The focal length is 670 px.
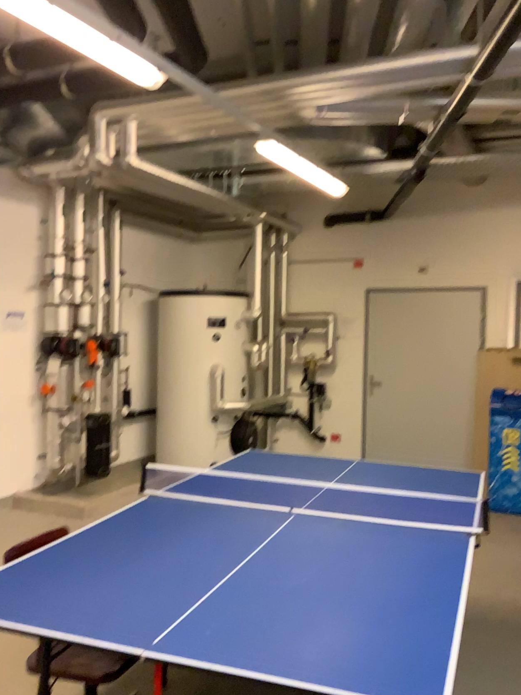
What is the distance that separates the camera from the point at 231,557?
2431 millimetres

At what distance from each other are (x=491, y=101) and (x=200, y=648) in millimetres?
3716

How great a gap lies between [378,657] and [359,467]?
54.2 inches

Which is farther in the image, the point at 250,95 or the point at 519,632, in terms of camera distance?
the point at 250,95

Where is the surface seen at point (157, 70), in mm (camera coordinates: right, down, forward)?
(-494, -1323, 3189)

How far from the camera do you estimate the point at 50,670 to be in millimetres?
2596

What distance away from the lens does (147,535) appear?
2654 millimetres

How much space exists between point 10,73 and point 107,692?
10.9ft

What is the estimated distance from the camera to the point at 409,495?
9.35ft

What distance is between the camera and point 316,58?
13.0ft

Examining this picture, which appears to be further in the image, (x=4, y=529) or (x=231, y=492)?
(x=4, y=529)

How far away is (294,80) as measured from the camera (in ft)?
12.9

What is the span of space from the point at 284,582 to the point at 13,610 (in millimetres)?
840

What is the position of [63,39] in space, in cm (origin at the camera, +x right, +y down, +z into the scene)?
(-77, -121, 261)

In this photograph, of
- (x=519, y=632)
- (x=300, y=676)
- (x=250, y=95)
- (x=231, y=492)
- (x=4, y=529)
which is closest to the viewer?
(x=300, y=676)

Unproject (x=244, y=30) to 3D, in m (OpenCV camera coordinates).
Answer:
(-0.10, -2.07, 4.35)

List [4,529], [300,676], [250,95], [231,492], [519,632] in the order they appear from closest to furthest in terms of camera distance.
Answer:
[300,676], [231,492], [519,632], [250,95], [4,529]

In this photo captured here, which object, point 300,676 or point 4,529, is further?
point 4,529

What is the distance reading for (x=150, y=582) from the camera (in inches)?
86.2

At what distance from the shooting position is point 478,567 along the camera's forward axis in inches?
178

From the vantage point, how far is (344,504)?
2930 millimetres

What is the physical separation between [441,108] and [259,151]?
118 cm

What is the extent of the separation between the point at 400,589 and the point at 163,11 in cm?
267
